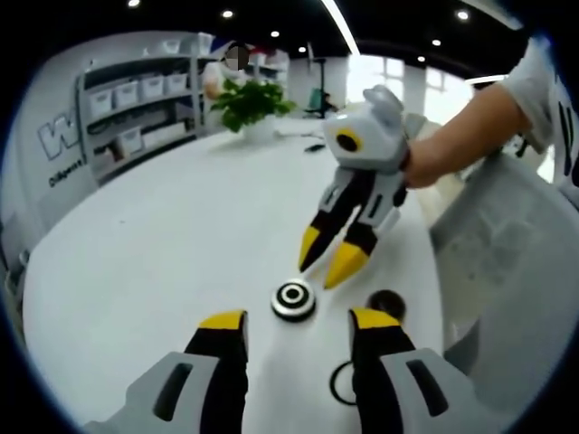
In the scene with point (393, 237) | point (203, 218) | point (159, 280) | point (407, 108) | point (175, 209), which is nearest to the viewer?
point (159, 280)

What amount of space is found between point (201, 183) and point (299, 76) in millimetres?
4743

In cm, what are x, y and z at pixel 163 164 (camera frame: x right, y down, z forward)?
(-57.4, -25.3, 66.4)

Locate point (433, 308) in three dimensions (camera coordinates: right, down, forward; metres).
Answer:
(0.154, 0.097, 0.159)

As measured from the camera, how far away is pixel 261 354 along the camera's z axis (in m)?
0.136

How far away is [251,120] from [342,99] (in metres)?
4.233

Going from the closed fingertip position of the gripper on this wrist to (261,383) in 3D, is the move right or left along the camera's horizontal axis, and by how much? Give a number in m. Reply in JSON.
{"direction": "left", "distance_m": 0.031}

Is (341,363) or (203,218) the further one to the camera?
(203,218)

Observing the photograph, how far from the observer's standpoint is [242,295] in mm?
189

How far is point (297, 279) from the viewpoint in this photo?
0.185 m

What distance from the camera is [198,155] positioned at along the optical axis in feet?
2.269

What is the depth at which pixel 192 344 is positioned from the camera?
2.40 inches

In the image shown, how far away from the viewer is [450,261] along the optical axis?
0.744ft

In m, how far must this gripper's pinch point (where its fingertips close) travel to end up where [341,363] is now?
0.072

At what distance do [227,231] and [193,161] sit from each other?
518 mm

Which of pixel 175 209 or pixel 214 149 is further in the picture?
pixel 214 149

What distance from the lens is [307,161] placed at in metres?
0.546

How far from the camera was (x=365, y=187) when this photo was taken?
7.75 inches

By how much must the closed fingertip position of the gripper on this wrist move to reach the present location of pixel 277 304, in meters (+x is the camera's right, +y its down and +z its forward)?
(-0.020, 0.015, 0.047)

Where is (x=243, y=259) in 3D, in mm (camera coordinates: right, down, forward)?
(-65, 47, 231)

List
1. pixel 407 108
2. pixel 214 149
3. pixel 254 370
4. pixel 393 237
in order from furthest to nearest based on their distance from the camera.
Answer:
1. pixel 407 108
2. pixel 214 149
3. pixel 393 237
4. pixel 254 370

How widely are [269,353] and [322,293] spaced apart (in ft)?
0.272

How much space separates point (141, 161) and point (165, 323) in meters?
2.562

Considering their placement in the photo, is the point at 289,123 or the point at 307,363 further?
the point at 289,123

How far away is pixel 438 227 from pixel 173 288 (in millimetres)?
408

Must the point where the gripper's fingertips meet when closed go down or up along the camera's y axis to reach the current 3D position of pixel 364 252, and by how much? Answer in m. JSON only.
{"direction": "up", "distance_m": 0.031}

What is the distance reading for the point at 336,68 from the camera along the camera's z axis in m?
3.467
